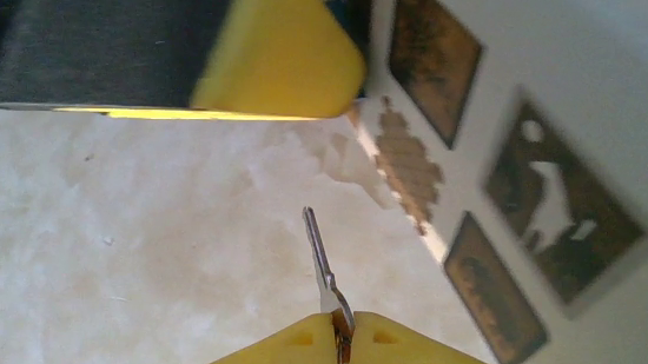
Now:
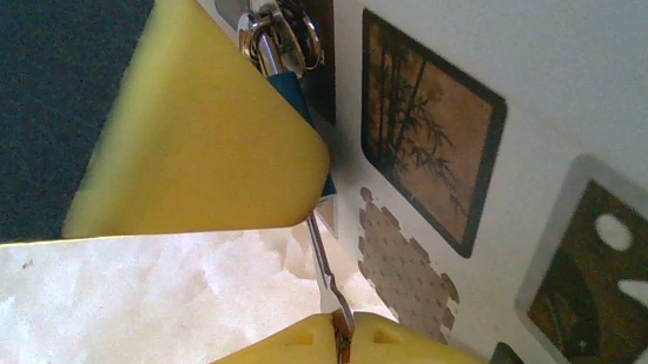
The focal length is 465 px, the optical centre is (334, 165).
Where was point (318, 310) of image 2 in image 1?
[352, 209]
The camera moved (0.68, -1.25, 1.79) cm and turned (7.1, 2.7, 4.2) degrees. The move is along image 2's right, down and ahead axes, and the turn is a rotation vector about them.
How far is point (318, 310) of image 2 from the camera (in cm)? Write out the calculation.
Match in image 1: (352, 209)
Lens distortion: small
Corrected for the turn = (352, 209) rotated by (-7.1, -2.7, -4.2) degrees = (336, 267)
Parallax in y = 267 - 310 = -43 px
Pixels from centre = 267 - 165 = 102 px
Depth = (focal length · move down - pixels from centre · move ahead) / parallax = (465 · (-1.25) - 102 · 1.79) / (-43) = (-581.25 - 182.58) / (-43) = -763.83 / (-43) = 17.8 cm
